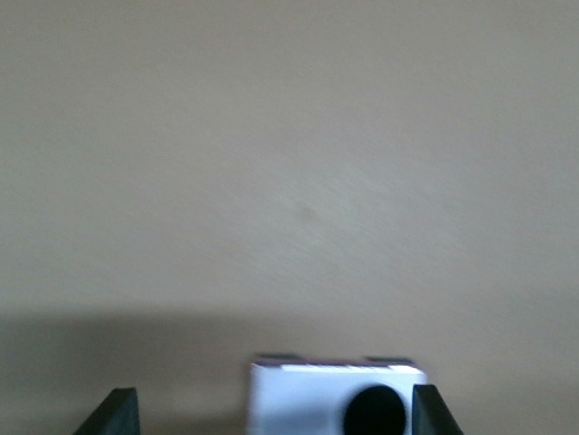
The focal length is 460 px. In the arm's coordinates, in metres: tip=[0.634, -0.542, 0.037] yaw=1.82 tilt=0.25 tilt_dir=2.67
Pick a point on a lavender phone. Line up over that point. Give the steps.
Lavender phone: pixel (332, 432)
Going straight down, the gripper lands at: (268, 371)
Gap right in the image ≈ 0.028 m
Gap up in the image ≈ -0.028 m
Image right, in the arm's axes = (cos(yaw), sin(yaw)) = (cos(1.82), sin(1.82)) = (-0.247, 0.969)
Image up, in the arm's axes = (-sin(yaw), cos(yaw)) = (-0.969, -0.247)
Move = gap right × image right + gap up × image up = 0.028 × (-0.247, 0.969) + (-0.028) × (-0.969, -0.247) = (0.020, 0.034) m
New position = tip + move = (0.634, -0.542) + (0.020, 0.034) = (0.654, -0.508) m
Distance to move = √(0.020² + 0.034²) = 0.039 m
Lined up before the move (within 0.02 m)? 0.039 ≥ 0.02, so no
